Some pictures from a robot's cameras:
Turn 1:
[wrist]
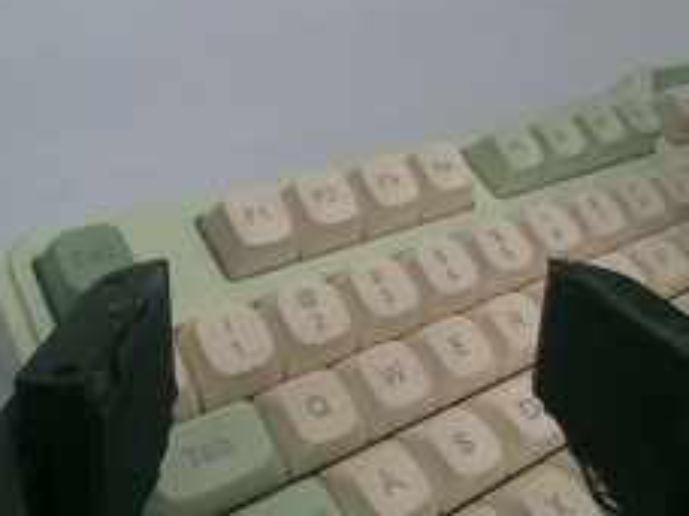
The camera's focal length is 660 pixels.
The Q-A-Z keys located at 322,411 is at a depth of 124 mm.
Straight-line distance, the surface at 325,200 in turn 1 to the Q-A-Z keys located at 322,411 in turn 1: 53 mm.
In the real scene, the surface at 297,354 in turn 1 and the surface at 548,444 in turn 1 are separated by 55 mm, point to point.
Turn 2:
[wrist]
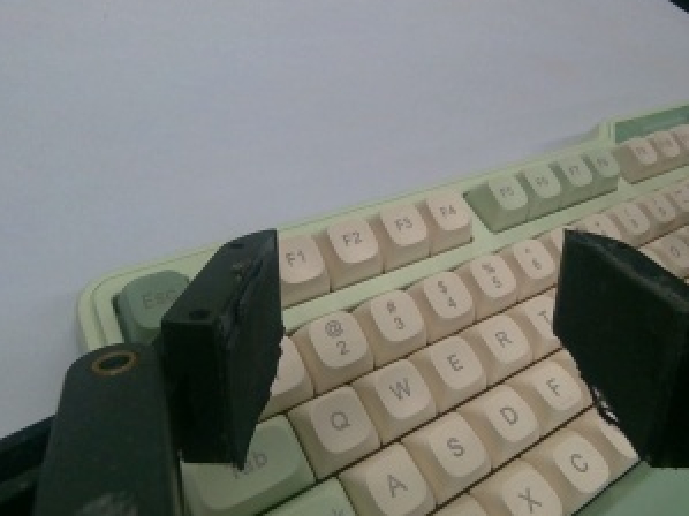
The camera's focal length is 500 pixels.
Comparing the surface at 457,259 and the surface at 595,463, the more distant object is the surface at 457,259.
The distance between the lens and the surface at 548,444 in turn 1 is 137 mm.
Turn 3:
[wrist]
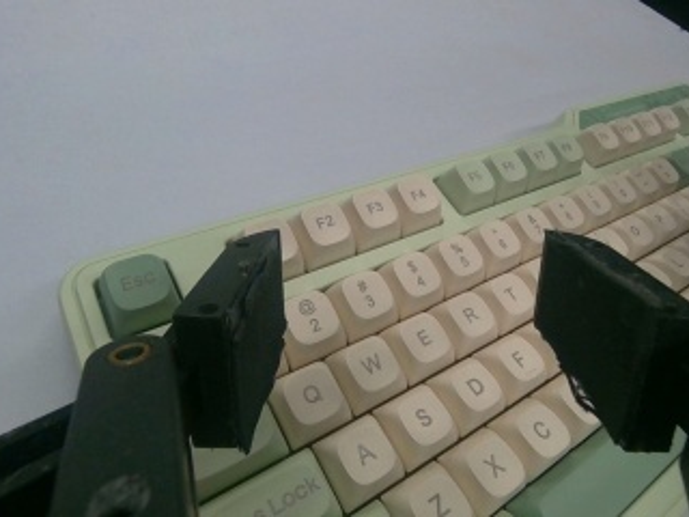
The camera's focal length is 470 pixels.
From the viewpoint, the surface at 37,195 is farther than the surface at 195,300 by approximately 108 mm.
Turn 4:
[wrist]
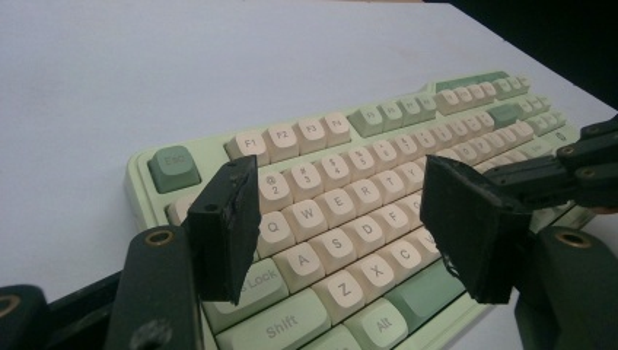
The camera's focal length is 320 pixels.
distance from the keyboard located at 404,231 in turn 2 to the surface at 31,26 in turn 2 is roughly 227 mm
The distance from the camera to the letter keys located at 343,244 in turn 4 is 143 mm.
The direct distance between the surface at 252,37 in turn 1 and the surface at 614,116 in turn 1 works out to 142 mm.
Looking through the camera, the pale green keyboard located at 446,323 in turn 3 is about 142 mm away.
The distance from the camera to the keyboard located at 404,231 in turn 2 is 156 mm.
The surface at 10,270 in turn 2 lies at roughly 167 mm from the camera.
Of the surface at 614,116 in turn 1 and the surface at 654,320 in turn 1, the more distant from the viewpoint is the surface at 614,116 in turn 1.
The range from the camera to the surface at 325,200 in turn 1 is 156 mm.
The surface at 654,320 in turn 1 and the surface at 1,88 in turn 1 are 210 mm apart.
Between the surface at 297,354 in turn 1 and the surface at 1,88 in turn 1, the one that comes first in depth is the surface at 297,354 in turn 1.
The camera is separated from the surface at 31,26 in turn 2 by 255 mm.
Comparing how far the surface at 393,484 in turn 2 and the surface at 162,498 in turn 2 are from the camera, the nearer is the surface at 162,498 in turn 2.
